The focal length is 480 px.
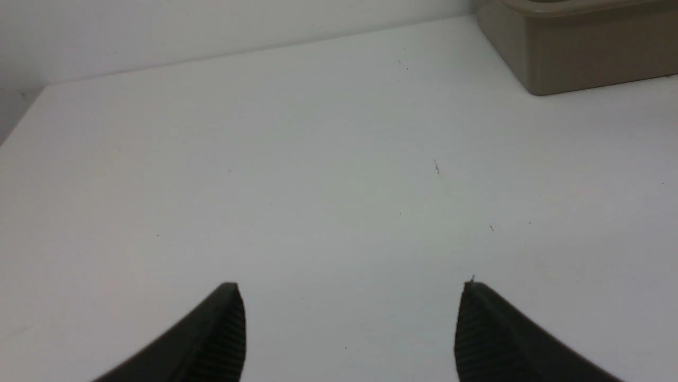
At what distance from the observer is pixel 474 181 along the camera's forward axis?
349 millimetres

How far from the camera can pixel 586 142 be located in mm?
369

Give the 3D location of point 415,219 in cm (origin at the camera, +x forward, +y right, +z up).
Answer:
(32.6, 5.0, -1.5)

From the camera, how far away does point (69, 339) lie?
283mm

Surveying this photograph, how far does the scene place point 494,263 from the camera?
0.956 ft

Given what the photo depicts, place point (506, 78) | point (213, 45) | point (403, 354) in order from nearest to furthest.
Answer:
point (403, 354) < point (506, 78) < point (213, 45)

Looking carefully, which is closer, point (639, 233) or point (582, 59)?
point (639, 233)

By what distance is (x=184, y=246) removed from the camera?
33.0cm

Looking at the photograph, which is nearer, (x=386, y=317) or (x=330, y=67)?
(x=386, y=317)

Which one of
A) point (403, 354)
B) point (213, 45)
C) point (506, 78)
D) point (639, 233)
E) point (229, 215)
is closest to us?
point (403, 354)

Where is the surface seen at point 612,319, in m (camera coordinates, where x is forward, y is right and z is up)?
(0.256, 0.144, -0.065)

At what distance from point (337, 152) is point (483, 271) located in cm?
16.1

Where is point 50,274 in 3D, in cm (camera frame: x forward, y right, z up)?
(32.4, -19.6, -5.2)

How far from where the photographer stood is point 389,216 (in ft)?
1.084

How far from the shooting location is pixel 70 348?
27.8cm

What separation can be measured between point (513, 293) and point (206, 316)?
0.719 feet

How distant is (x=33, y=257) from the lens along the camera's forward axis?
338 mm

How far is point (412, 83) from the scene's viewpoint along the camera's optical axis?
46.2 cm

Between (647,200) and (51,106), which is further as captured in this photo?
(51,106)

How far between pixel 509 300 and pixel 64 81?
53.0cm

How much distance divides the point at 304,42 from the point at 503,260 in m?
0.360

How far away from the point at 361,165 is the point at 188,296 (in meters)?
0.162

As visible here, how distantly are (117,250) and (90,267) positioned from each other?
0.065 ft
